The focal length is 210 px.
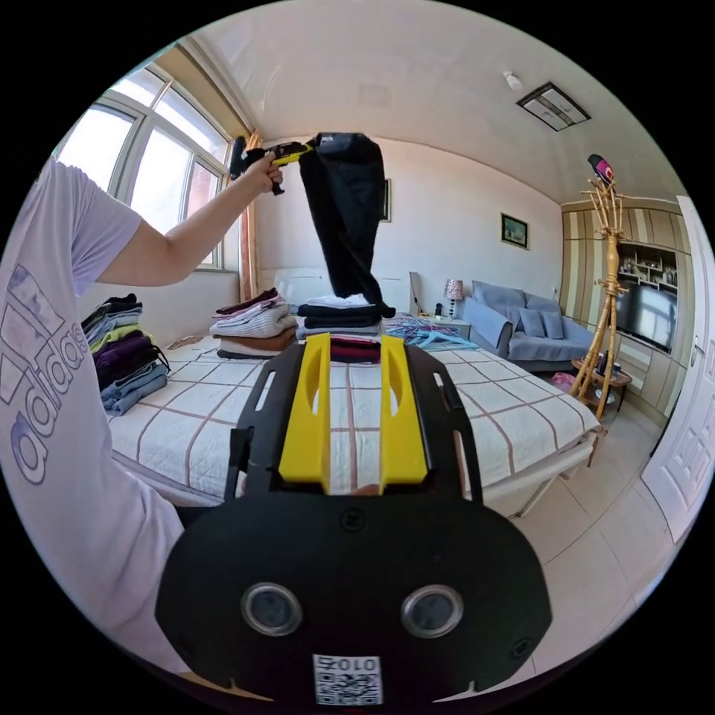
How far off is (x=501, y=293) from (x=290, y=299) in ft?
8.694

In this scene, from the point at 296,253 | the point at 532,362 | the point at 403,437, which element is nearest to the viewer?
the point at 403,437

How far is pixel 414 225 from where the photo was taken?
7.006ft

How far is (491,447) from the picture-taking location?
15.02 inches

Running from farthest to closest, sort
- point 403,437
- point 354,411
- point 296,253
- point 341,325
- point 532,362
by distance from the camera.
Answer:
point 296,253 → point 532,362 → point 341,325 → point 354,411 → point 403,437

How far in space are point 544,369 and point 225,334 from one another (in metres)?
2.879

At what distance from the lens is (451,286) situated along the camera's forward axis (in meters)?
2.231

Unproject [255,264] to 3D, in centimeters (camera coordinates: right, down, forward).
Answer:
(-111.5, -106.8, 194.7)

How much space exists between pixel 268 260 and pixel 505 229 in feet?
10.496

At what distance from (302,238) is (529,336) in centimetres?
290.6

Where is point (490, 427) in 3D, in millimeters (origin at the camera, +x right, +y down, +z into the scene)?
(316, 154, 426)

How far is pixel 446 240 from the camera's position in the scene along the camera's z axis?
7.196 feet

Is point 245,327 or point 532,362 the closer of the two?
point 245,327

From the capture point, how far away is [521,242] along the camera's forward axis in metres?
2.178

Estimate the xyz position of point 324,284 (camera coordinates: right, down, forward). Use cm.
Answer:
(-40.1, -93.1, 234.2)

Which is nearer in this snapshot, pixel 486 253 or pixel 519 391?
pixel 519 391

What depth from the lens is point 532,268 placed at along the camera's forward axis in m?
2.299

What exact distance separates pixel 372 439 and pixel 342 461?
0.082 meters

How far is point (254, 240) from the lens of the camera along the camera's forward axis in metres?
1.840

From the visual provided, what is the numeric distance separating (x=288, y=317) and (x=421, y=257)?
2.038 metres

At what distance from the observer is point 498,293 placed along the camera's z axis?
2.188 meters

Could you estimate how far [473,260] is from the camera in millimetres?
2268

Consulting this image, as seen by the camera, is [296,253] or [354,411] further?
[296,253]
